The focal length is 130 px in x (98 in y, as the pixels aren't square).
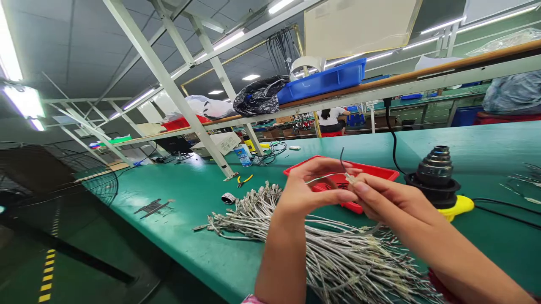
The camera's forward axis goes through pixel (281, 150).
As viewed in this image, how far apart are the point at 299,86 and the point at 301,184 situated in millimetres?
354

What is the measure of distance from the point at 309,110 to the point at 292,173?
324mm

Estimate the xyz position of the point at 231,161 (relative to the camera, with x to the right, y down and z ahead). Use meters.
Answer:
(-0.487, 0.142, 1.299)

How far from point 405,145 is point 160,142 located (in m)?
2.719

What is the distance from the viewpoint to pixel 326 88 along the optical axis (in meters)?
0.347

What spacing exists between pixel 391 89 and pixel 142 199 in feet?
4.926

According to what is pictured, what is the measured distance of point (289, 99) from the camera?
15.89 inches

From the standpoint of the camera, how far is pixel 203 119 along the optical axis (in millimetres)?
685

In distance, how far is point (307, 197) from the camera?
148 mm

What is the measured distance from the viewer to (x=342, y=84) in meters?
0.329

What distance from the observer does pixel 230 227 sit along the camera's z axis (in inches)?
17.28

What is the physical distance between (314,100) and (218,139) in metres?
1.339

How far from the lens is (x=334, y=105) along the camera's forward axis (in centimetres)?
38.2

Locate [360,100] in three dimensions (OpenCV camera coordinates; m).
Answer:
(0.211, -0.178, 0.353)

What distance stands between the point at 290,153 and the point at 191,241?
33.40 inches

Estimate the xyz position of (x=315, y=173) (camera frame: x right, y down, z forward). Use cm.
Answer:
(5.1, 4.7, 19.7)

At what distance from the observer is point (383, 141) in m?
1.066

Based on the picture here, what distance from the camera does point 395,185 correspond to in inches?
5.14
